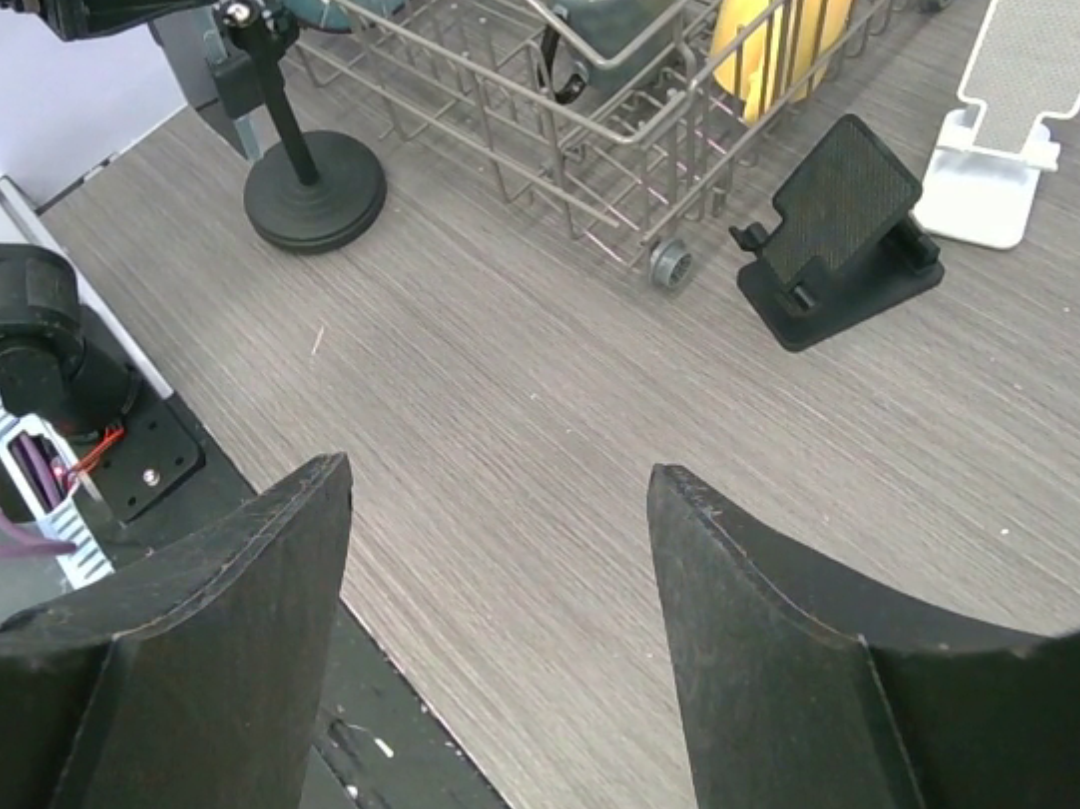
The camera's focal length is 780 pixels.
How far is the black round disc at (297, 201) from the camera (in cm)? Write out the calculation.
Real size ≈ 11.0 cm
Edges: (252, 224), (377, 162)
Apparent size = √((377 − 252)² + (224 − 162)²) = 140 px
Distance = focal length × real size / apparent size = 780 × 11.0 / 140 = 61.3 cm
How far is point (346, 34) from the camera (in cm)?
71.6
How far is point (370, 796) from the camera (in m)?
0.42
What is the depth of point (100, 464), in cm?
54.3
